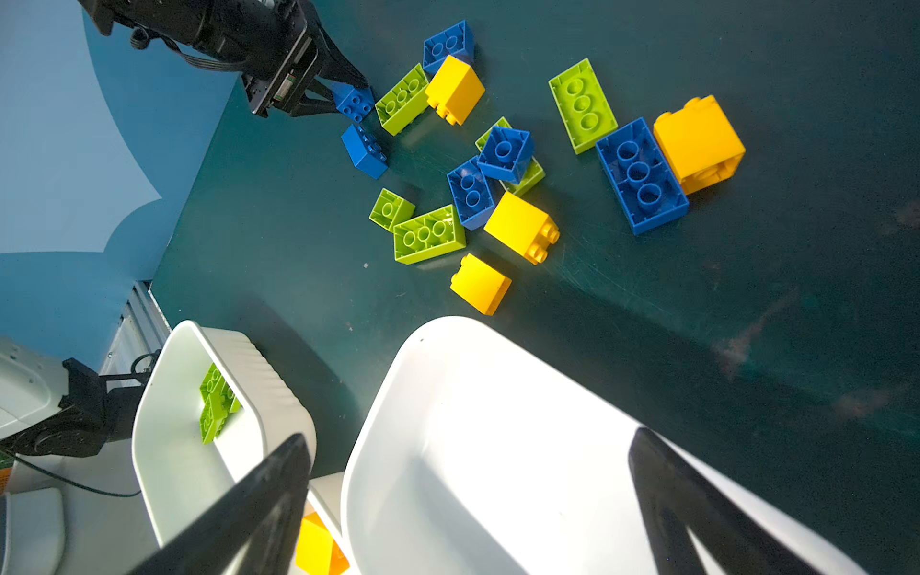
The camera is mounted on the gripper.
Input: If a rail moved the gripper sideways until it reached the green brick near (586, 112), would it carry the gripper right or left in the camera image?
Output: Right
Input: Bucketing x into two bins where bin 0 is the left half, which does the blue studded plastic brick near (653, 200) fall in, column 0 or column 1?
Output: Column 1
